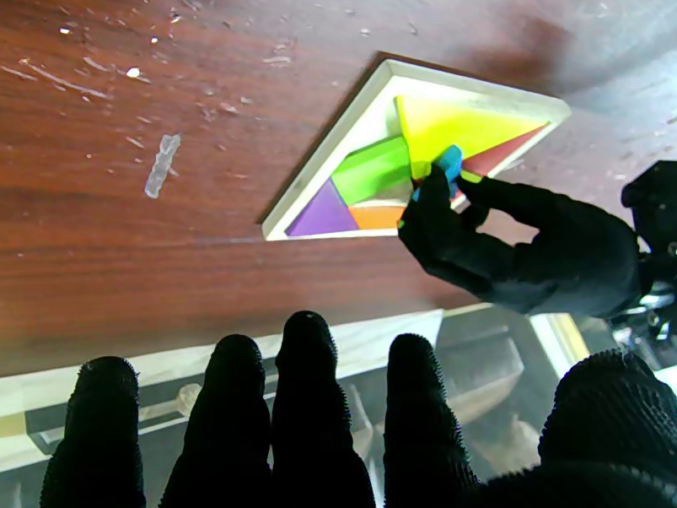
Input: Please tell me whether point (462, 249) or point (182, 421) is farther from the camera.
Output: point (182, 421)
Input: Please tell me whether point (9, 337) or point (362, 117) is farther from the camera.
Output: point (9, 337)
Input: Please tell me whether point (254, 130) or point (533, 207) is farther from the camera.
Output: point (533, 207)
Input: Say the depth of point (276, 89).
Output: about 21.7 cm
Input: need distance point (9, 337) to point (276, 89)
Output: about 33.6 cm
Input: What is the true 3D distance from point (182, 421) to point (254, 130)?
Output: about 43.7 cm
